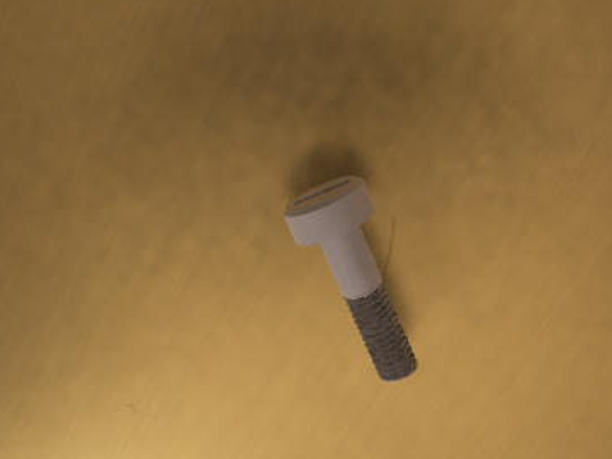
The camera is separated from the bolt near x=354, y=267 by 19.5 cm.
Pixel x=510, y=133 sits 20.1 cm from the camera.
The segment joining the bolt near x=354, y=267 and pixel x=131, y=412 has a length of 8.8 cm.
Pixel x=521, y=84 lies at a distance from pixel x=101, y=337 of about 13.9 cm.
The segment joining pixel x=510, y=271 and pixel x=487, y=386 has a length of 3.7 cm.
